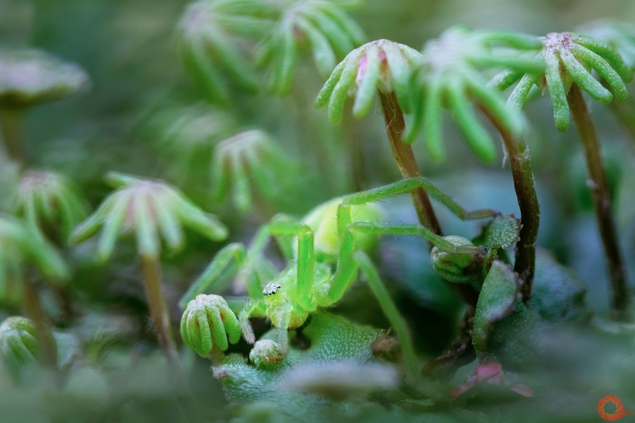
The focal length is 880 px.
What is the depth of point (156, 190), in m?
0.060
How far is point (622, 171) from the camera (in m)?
0.073
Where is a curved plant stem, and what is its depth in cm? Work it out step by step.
Location: (600, 203)
Edge pixels: (574, 83), (625, 319)
Size in pixels = sqrt((625 - 574)^2 + (319 - 83)^2) = 241 px
Actual size ≈ 1.6 cm
Distance = focal length * actual size / size in pixels = 880 * 1.6 / 241 = 5.8 cm
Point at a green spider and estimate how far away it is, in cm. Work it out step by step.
Location: (310, 270)
Edge pixels: (181, 324), (491, 210)
Size in pixels = sqrt((491 - 181)^2 + (324 - 210)^2) = 330 px
Actual size ≈ 2.1 cm
Distance = focal length * actual size / size in pixels = 880 * 2.1 / 330 = 5.6 cm
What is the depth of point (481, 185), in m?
0.075
